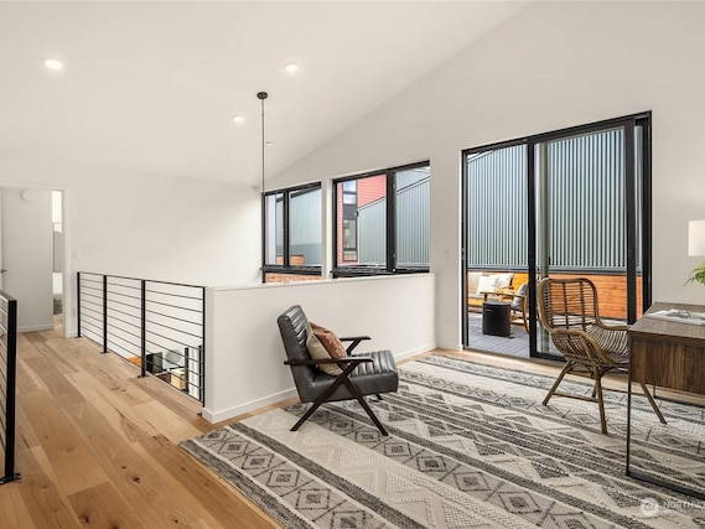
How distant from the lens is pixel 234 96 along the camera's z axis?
463 centimetres

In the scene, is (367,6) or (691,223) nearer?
(691,223)

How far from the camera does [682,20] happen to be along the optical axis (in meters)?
3.44

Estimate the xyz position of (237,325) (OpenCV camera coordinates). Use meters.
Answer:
(-0.83, 0.44, 2.85)

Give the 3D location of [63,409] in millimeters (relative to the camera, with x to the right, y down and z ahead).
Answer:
(-2171, 1090, 2909)

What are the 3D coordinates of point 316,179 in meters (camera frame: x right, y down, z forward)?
(-0.60, -1.41, 6.54)

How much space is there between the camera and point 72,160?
209 inches

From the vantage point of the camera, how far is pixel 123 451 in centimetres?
231

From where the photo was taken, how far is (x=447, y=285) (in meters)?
4.92

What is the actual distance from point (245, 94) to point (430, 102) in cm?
228

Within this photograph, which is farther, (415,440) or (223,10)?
(223,10)

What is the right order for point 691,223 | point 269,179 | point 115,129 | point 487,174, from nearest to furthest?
point 691,223
point 115,129
point 487,174
point 269,179

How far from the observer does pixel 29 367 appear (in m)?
3.94

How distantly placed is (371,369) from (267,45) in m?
3.27

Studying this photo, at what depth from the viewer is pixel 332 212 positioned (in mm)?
6449

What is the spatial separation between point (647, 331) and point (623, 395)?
5.39 ft

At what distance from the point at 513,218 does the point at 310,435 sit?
4000 mm

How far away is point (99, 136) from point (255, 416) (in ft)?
13.8

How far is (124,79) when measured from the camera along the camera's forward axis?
13.0 ft

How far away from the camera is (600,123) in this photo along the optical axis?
3.91m

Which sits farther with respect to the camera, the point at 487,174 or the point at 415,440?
the point at 487,174

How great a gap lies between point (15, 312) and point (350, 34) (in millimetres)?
3722

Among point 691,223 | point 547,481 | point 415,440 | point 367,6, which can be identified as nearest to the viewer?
point 547,481
